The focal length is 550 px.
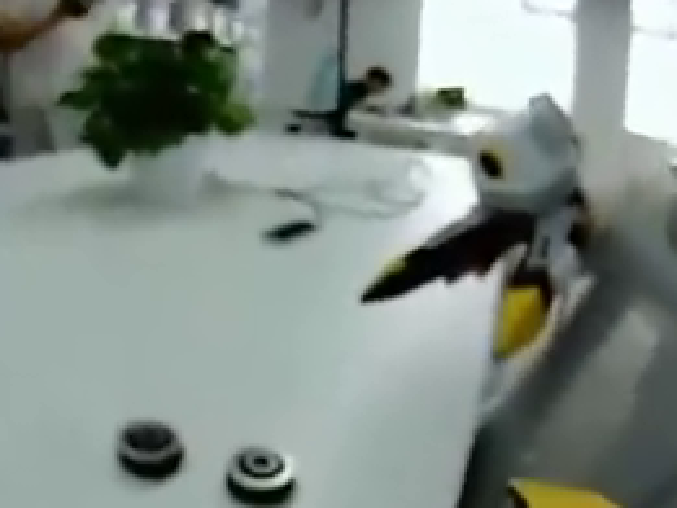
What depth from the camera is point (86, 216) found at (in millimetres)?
829

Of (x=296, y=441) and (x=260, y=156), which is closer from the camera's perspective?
(x=296, y=441)

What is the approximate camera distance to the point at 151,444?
1.051 ft

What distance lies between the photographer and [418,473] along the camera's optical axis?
14.24 inches

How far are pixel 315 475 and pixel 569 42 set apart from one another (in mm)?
5302

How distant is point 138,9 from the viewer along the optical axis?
324.9 cm

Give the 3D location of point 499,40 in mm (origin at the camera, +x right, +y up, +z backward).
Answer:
(1624, 1958, -4834)

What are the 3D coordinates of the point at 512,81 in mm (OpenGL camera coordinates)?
(1712, 1565, -4876)

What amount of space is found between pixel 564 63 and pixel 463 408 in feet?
16.747

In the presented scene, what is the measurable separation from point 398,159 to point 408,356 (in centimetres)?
125.3

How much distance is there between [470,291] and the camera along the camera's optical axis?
711 mm

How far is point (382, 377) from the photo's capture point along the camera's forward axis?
48.0 cm

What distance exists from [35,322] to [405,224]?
679mm

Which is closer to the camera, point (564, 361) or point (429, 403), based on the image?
point (564, 361)

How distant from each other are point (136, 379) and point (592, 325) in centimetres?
35.6

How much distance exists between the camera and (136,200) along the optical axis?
960mm

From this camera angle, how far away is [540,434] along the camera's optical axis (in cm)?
37.8

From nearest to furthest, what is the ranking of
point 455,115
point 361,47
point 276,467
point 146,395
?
point 276,467
point 146,395
point 455,115
point 361,47

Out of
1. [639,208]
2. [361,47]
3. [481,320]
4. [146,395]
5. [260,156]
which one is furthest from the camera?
[361,47]

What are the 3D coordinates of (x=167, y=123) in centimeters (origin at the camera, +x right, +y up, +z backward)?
(-28.2, 22.2, -87.7)

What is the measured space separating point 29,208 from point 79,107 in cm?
19.9

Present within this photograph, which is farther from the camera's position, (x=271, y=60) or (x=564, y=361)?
(x=271, y=60)

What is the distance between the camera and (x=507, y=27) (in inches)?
188.82
